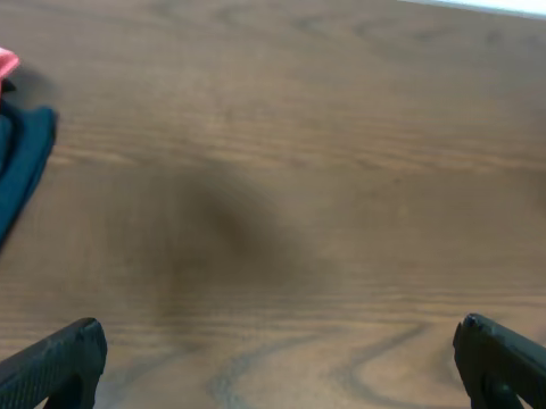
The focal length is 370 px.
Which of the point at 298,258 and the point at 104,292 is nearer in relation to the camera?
the point at 104,292

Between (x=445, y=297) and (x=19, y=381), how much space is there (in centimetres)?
38.6

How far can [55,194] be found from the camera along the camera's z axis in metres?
0.35

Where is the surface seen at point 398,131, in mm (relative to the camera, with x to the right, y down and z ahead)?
(162, -94, 470)

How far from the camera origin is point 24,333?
0.978ft

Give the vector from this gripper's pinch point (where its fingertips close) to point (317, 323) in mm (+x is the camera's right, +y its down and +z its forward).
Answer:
(41, 76, 246)

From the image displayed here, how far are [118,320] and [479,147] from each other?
472 millimetres

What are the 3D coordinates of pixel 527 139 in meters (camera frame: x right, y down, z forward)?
(0.357, -0.092, 0.505)

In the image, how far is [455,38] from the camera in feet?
1.93

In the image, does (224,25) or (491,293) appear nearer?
(491,293)

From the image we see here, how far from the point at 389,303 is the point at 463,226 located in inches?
5.48

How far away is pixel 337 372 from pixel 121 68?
40.6 cm

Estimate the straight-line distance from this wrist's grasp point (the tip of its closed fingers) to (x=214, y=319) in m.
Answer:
0.25

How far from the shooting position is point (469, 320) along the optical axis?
91 millimetres

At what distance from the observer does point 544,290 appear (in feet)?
1.30

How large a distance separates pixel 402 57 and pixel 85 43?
1.400ft

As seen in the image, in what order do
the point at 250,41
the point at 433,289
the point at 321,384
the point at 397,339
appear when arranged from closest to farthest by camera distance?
1. the point at 321,384
2. the point at 397,339
3. the point at 433,289
4. the point at 250,41

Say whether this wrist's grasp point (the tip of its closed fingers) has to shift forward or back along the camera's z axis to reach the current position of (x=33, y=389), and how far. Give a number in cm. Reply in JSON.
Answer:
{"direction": "back", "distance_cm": 2.6}

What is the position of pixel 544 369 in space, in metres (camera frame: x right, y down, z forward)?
(0.049, 0.030, 0.065)

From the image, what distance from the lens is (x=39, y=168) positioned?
1.176ft

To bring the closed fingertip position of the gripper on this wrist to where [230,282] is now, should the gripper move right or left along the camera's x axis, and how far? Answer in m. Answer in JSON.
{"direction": "left", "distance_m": 0.041}

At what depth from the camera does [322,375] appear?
321mm

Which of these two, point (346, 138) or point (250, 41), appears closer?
point (346, 138)

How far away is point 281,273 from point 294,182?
0.10m

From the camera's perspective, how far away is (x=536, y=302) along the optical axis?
389 millimetres

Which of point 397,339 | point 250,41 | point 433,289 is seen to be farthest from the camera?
point 250,41

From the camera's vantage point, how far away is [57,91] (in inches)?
16.13
